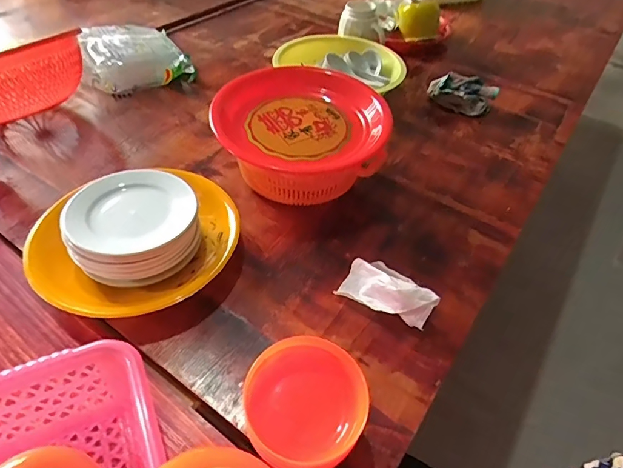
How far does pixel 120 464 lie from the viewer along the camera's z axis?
0.38m

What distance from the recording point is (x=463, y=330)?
0.49m

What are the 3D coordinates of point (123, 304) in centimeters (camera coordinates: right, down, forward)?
(-21.0, 7.9, 47.8)

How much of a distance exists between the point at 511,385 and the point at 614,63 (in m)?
1.33

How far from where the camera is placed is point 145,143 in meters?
0.72

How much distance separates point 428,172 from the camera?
69.3 centimetres

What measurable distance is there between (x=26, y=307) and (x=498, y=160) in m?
0.72

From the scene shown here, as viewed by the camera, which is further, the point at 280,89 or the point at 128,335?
the point at 280,89

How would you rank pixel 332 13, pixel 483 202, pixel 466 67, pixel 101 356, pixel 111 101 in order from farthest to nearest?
pixel 332 13
pixel 466 67
pixel 111 101
pixel 483 202
pixel 101 356

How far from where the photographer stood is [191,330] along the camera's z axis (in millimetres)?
485

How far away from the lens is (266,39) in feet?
3.46

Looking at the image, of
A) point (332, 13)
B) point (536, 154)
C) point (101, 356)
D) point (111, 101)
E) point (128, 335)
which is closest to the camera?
point (101, 356)

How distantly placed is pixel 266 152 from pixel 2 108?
40.4 cm

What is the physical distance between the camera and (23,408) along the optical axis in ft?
1.23

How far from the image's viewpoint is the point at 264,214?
61.1 cm

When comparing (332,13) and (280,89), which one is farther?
(332,13)

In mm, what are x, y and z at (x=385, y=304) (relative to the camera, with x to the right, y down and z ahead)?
(84, 80, 486)

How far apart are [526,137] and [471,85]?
0.460ft

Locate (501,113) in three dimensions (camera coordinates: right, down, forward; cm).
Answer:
(35.7, -22.6, 80.4)

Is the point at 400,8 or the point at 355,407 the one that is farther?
the point at 400,8

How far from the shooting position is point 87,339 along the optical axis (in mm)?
466

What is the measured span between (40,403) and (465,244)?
1.700 ft

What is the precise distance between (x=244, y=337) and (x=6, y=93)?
0.51m
